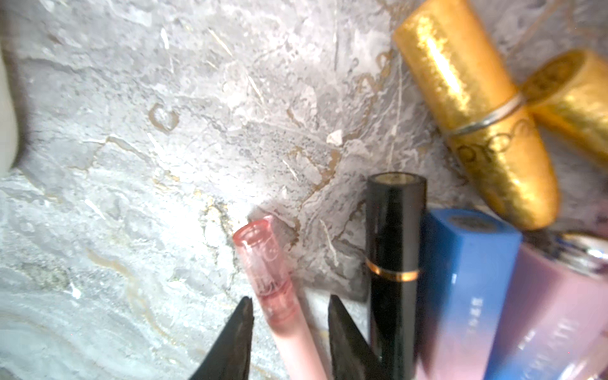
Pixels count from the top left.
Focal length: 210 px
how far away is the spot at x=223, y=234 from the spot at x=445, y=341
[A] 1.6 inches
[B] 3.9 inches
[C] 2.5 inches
[B]
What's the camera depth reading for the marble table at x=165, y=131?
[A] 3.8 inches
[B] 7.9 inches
[A]
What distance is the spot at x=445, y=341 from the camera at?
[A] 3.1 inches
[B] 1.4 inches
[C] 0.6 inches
[A]
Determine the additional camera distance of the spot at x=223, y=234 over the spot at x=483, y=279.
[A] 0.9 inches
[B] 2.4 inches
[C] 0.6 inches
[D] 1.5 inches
[D]
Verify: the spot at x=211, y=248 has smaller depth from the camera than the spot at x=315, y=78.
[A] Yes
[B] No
[B]
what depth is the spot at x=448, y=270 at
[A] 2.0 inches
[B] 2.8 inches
[B]
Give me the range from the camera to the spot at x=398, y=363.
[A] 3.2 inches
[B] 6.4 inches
[A]
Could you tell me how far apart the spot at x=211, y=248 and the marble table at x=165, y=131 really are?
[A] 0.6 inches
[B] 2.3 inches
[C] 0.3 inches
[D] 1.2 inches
[B]
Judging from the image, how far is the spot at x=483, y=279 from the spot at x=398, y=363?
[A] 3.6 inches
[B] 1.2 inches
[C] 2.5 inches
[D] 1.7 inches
[D]
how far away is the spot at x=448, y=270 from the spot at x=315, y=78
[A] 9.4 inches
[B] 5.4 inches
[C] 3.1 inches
[C]
